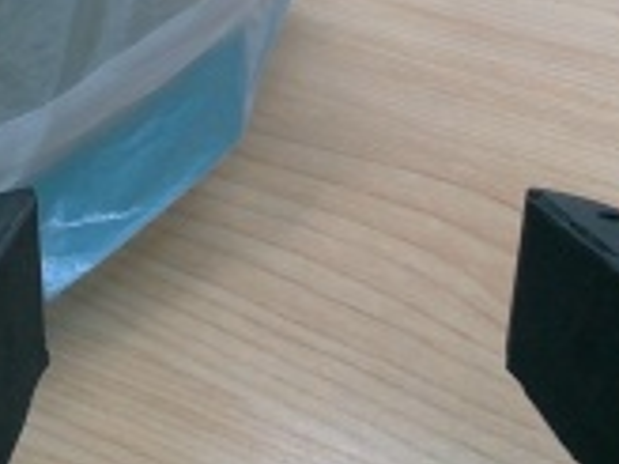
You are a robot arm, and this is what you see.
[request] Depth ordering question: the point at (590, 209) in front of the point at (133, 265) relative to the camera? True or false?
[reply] true
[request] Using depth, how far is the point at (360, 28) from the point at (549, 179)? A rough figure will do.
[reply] around 9 cm
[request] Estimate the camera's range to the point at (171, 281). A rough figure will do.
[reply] around 21 cm
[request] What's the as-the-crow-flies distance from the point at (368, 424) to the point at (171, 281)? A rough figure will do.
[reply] around 6 cm
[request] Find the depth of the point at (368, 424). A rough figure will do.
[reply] around 18 cm
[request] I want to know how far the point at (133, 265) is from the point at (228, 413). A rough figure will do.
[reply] around 5 cm
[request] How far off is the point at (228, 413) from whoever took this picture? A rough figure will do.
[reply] around 18 cm
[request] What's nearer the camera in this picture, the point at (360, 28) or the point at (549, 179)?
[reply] the point at (549, 179)
